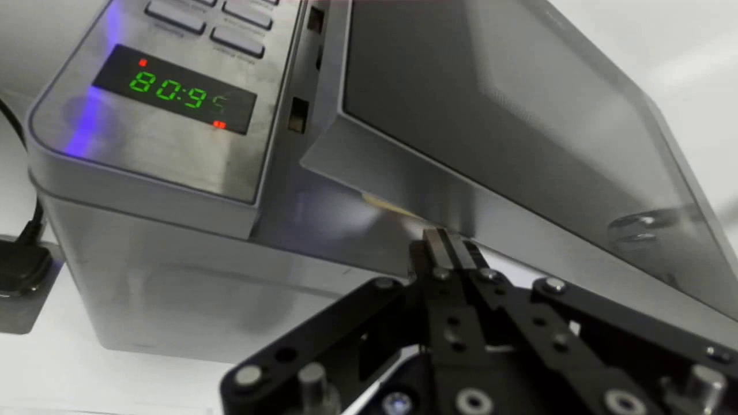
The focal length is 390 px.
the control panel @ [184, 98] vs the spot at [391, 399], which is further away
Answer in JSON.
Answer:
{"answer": "control panel @ [184, 98]"}
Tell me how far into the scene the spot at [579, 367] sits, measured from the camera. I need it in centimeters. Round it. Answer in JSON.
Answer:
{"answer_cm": 8}
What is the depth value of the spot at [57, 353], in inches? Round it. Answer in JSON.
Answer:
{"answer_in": 14}
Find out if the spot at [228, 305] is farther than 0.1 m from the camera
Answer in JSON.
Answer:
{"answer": true}
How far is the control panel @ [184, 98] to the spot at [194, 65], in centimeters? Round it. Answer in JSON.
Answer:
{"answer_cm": 2}
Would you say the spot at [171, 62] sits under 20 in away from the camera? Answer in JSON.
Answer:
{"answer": true}
